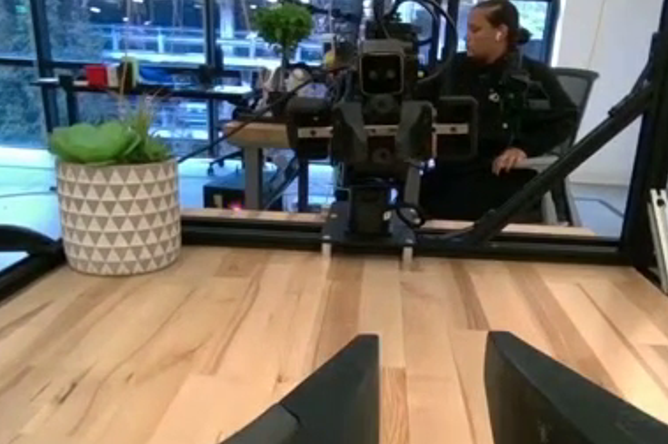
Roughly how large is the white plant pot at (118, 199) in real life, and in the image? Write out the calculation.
Real size ≈ 12.2 cm
Opposite edges: (118, 167), (120, 274)
Apparent size = √((120 - 118)² + (274 - 167)²) = 107 px
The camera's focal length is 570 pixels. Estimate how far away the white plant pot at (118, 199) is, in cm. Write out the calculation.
Distance = focal length × real size / apparent size = 570 × 12.2 / 107 = 65.0 cm
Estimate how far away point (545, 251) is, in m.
0.79
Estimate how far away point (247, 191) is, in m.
2.07
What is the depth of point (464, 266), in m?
0.75
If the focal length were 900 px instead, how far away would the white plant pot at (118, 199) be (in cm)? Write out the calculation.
Distance = focal length × real size / apparent size = 900 × 12.2 / 107 = 102.6 cm
